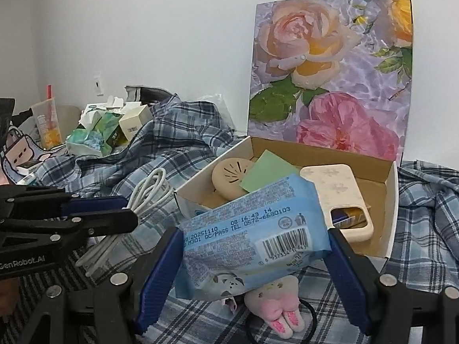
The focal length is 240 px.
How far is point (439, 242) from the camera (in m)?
0.202
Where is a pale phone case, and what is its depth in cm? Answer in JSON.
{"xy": [336, 186], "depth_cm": 27.9}
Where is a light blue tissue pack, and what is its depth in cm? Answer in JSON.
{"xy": [268, 234], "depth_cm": 9.7}
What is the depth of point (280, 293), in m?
0.166
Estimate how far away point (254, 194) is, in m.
0.114
